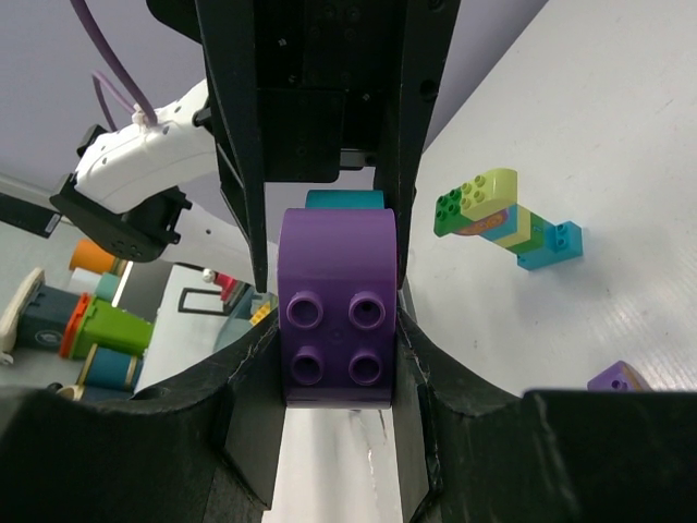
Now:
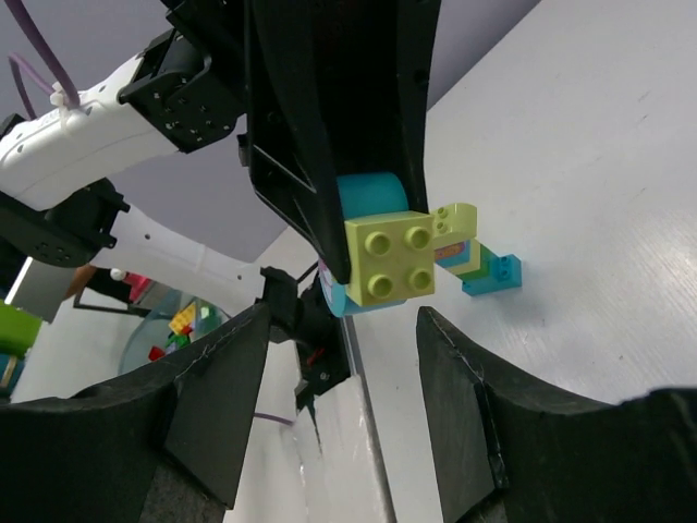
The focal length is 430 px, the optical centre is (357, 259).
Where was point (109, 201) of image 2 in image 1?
[173, 199]
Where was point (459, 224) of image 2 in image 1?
[497, 191]
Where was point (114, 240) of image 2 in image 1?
[178, 236]
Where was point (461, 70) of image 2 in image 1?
[514, 35]
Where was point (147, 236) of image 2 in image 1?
[208, 232]
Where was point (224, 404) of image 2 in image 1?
on the gripper
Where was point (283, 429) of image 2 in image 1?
[352, 415]
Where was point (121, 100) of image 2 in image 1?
moved
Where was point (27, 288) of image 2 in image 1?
[128, 291]
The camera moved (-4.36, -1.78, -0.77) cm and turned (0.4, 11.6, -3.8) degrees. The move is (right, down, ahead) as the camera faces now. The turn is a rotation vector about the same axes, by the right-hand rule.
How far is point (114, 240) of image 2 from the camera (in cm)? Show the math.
Same point in image 1: (178, 236)
Lens distortion: small
With the camera's turn undone = (178, 236) rotated by (-0.4, -11.6, 3.8) degrees = (67, 220)
Parallax in x = 67 - 114 = -47 px
Pixels from centre = 67 - 357 = -290 px
Depth = (focal length * move right - pixels from centre * move ahead) / parallax = (430 * (-4.36) - (-290) * (-0.77)) / (-47) = (-1874.8 - 223.3) / (-47) = -2098.1 / (-47) = 44.6 cm
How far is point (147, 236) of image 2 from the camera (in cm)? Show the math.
Same point in image 1: (208, 232)
Lens distortion: small
With the camera's turn undone = (208, 232) rotated by (-0.4, -11.6, 3.8) degrees = (104, 219)
Parallax in x = 104 - 147 = -43 px
Pixels from centre = 104 - 357 = -253 px
Depth = (focal length * move right - pixels from centre * move ahead) / parallax = (430 * (-4.36) - (-253) * (-0.77)) / (-43) = (-1874.8 - 194.81) / (-43) = -2069.61 / (-43) = 48.1 cm
